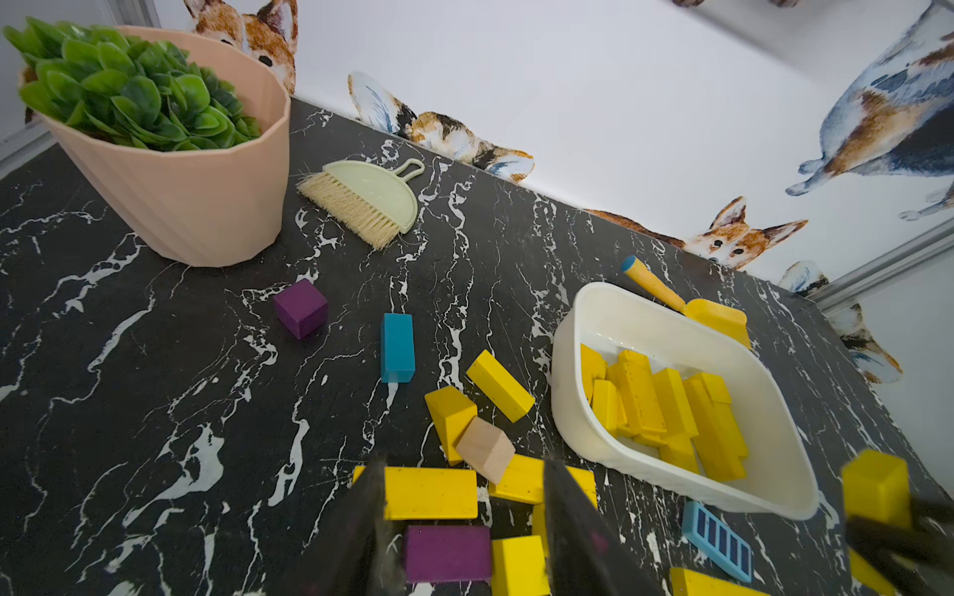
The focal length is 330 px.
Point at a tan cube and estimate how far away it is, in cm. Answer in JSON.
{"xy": [485, 448], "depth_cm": 24.5}
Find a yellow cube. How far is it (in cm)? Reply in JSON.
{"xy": [452, 410], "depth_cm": 26.4}
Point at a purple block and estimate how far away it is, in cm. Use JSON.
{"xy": [448, 551], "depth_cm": 22.1}
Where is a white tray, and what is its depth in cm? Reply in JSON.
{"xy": [611, 321], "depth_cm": 37.2}
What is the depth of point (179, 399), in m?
0.231
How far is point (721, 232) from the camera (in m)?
0.582
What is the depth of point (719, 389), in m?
0.354
